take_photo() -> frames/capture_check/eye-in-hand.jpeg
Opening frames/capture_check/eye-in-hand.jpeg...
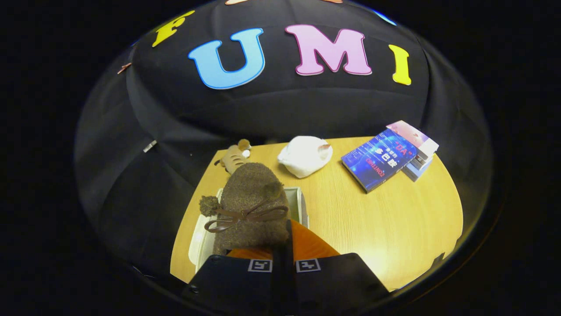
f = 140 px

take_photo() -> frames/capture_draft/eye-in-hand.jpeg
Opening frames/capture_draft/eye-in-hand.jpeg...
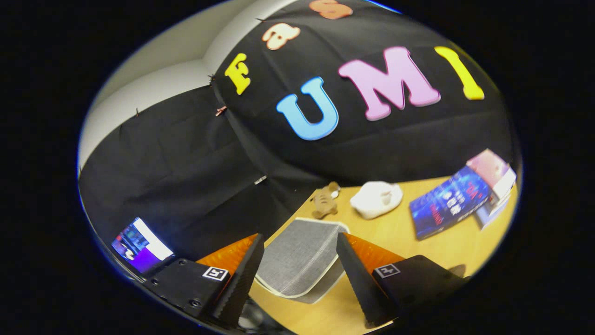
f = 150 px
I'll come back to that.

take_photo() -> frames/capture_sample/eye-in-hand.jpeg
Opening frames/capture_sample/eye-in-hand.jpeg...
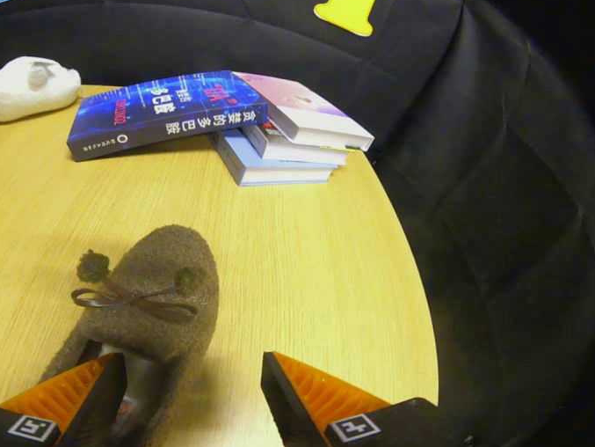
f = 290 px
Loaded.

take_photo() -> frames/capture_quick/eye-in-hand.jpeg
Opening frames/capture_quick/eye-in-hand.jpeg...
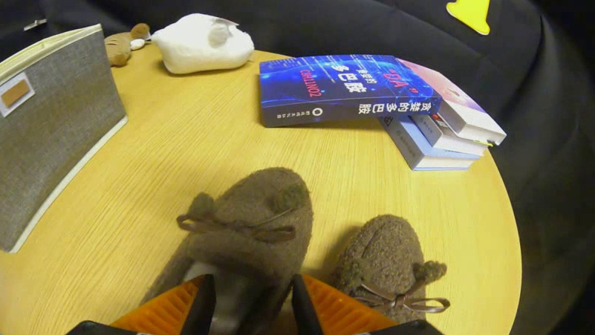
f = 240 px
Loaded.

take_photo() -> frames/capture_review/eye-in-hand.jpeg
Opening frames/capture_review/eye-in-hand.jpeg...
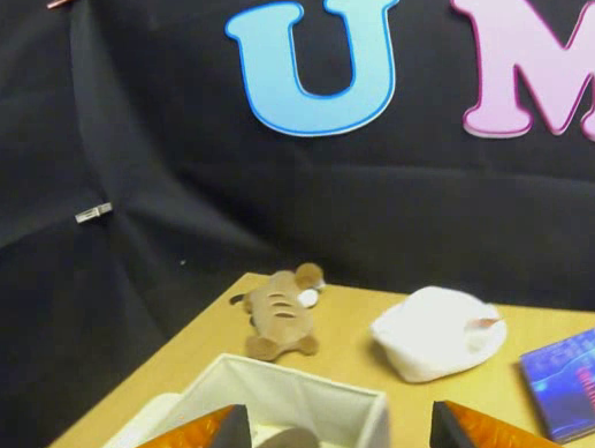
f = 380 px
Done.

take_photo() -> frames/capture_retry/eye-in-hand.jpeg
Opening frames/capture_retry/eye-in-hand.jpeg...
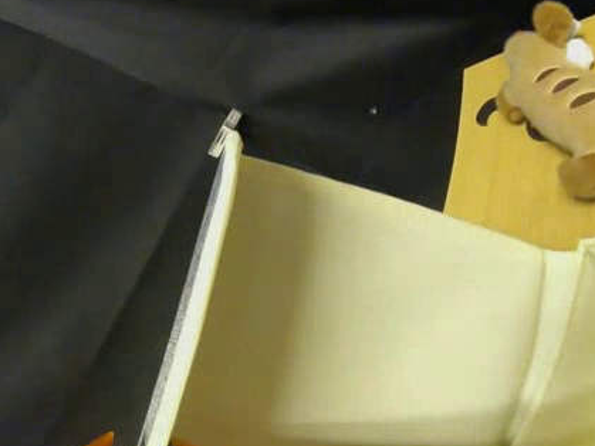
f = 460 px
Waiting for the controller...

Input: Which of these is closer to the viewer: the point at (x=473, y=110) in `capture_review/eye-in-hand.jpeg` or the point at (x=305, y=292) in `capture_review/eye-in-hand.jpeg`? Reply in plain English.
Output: The point at (x=473, y=110) in `capture_review/eye-in-hand.jpeg` is nearer.
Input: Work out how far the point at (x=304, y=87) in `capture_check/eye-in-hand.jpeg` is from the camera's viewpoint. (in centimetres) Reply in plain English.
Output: Depth: 50.7 cm.
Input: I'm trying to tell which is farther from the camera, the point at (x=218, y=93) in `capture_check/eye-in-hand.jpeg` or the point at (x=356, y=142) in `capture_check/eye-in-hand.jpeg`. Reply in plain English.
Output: The farther one is the point at (x=356, y=142) in `capture_check/eye-in-hand.jpeg`.
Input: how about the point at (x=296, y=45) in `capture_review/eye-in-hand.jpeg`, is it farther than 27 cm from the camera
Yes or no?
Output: yes
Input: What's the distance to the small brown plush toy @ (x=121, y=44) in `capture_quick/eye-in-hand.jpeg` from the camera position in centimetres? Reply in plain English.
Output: Roughly 39.2 cm from the viewpoint.
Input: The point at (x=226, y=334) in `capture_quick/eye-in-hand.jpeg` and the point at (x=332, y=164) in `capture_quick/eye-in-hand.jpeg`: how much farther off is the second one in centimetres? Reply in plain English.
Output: Estimated 19.2 cm.
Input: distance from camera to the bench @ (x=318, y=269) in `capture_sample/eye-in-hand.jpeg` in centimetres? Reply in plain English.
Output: About 31.4 cm.
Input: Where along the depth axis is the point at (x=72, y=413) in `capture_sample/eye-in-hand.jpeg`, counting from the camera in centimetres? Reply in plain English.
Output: Close to 5.6 cm.
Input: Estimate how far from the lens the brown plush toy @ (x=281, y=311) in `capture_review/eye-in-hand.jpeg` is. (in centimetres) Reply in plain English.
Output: Approximately 58.9 cm.
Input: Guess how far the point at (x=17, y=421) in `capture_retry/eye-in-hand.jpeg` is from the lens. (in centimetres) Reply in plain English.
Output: The depth is 62.6 cm.
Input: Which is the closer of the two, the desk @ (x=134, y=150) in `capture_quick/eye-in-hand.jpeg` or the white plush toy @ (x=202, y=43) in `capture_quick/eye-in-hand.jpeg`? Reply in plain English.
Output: Pretty sure it's the desk.
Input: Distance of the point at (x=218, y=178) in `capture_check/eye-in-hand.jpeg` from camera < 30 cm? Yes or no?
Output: no
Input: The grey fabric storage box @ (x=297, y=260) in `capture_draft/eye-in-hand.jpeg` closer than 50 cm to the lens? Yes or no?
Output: yes
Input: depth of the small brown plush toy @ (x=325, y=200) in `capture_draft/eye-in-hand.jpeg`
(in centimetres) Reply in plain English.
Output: Approximately 69.7 cm.
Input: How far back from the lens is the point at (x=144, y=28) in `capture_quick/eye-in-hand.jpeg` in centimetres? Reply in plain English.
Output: The depth is 45.7 cm.
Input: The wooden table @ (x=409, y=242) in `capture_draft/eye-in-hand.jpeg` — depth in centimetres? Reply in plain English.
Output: It's 32.2 cm away.
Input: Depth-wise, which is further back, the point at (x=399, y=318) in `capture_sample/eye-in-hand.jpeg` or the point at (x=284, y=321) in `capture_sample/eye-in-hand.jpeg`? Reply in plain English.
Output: The point at (x=399, y=318) in `capture_sample/eye-in-hand.jpeg` sits farther back.
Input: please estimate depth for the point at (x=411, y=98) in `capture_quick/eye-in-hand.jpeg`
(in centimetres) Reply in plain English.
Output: Roughly 30.3 cm.
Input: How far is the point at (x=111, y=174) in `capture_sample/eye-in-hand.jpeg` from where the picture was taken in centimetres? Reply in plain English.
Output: Somewhere near 29.1 cm.
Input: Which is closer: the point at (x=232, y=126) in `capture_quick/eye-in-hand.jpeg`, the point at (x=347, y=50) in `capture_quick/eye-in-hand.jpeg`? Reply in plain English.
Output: Looks like the point at (x=232, y=126) in `capture_quick/eye-in-hand.jpeg`.
